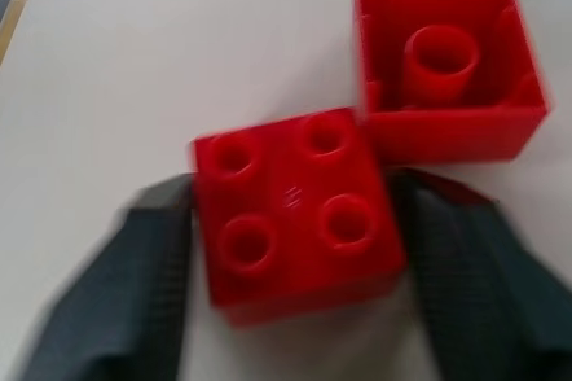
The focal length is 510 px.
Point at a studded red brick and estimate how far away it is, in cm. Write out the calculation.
Location: (295, 210)
Edges: (201, 237), (389, 196)
Apparent size = √((389 - 201)² + (237 - 196)²) = 192 px
Real size ≈ 3.4 cm
Distance from the camera = focal length · real size / apparent size = 510 · 3.4 / 192 = 9.0 cm
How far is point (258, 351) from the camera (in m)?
0.090
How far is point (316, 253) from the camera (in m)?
0.080
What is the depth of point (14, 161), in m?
0.115
